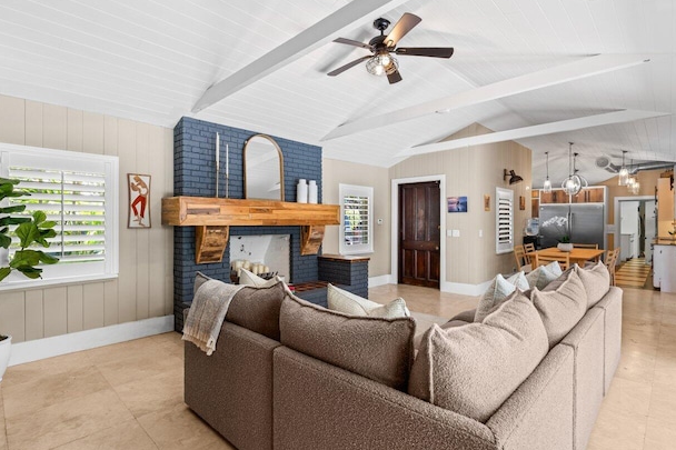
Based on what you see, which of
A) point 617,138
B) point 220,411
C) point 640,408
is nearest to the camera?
point 220,411

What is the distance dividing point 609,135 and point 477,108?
2.39 meters

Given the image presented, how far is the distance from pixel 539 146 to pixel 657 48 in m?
5.55

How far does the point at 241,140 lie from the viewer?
4.63m

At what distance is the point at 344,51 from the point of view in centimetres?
377

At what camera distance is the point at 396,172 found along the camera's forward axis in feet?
24.0

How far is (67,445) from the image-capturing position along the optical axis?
6.95 feet

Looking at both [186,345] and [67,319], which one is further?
[67,319]

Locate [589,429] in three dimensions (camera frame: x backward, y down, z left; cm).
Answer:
(-211, 115, -142)

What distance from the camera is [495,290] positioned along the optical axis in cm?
220

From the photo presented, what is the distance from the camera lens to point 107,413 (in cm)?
245

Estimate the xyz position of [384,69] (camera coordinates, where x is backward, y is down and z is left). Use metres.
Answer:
(-3.12, -1.32, -0.39)

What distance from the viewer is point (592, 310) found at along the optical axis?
92.9 inches

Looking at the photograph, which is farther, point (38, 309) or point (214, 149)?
point (214, 149)

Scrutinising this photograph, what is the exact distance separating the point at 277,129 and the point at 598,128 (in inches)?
196

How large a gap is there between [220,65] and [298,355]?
3080 mm

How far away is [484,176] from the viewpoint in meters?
6.45

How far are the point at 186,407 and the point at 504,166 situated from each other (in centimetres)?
679

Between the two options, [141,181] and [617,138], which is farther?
[617,138]

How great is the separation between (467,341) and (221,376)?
143cm

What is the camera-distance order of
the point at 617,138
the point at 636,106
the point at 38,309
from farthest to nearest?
the point at 617,138, the point at 636,106, the point at 38,309

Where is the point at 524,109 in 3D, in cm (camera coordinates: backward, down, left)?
(-562, -176, -283)

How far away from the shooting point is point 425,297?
6.15 m
